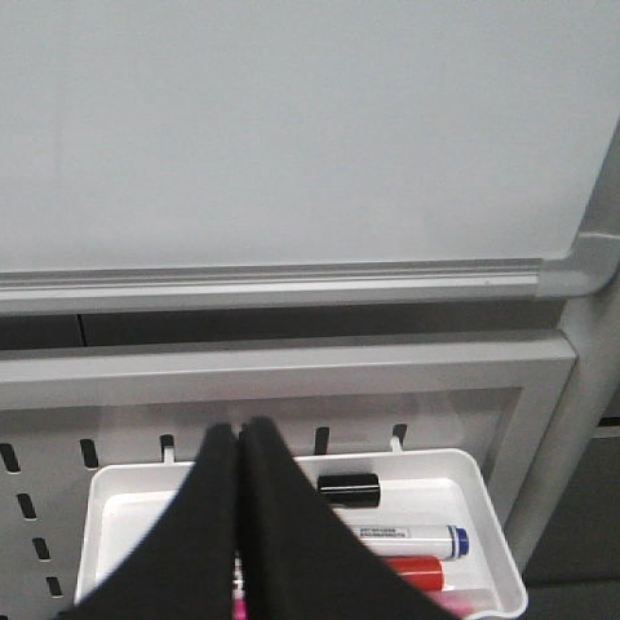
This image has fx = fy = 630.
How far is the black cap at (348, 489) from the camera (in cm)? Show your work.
True span ≈ 1.7 cm
Endpoints: (348, 474), (348, 506)
Span in the image = 506 - 474 = 32 px
Depth = focal length * true span / span in the image = 630 * 1.7 / 32 = 33.5 cm
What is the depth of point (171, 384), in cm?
28.9
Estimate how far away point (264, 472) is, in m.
0.09
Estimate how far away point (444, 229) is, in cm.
25.7
